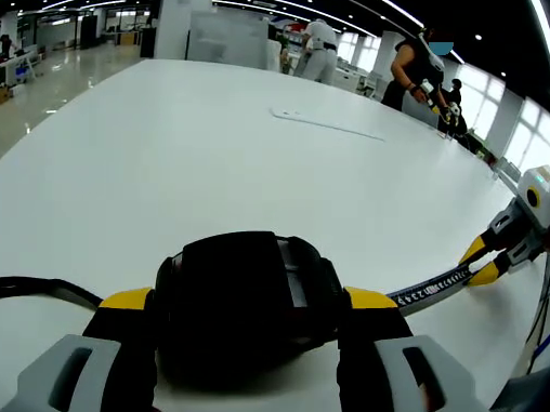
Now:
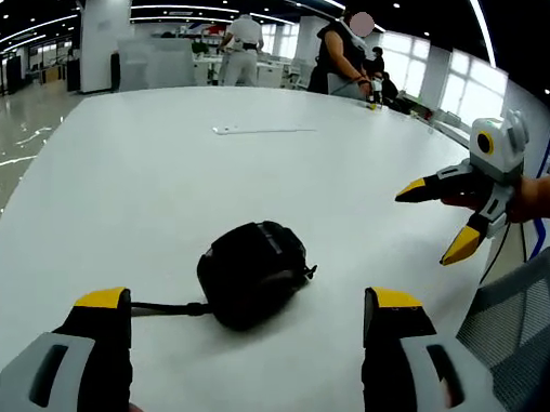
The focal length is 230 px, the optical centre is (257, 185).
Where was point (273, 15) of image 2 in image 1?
[356, 24]
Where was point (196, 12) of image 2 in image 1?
[280, 6]
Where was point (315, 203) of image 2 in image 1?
[371, 224]
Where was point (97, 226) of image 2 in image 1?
[94, 180]
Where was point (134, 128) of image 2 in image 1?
[185, 92]
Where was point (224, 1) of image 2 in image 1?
[309, 0]
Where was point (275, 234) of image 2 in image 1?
[304, 266]
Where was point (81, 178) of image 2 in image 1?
[104, 127]
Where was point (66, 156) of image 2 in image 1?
[101, 104]
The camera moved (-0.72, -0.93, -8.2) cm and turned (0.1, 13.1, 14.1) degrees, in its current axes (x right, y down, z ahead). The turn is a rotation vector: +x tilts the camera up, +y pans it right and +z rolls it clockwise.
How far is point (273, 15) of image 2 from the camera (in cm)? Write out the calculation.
Same point in image 1: (356, 24)
Lens distortion: too large to triangulate
Estimated depth ≈ 532.9 cm
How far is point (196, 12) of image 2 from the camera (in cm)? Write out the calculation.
Same point in image 1: (280, 6)
Lens distortion: too large to triangulate
Estimated depth ≈ 499.5 cm
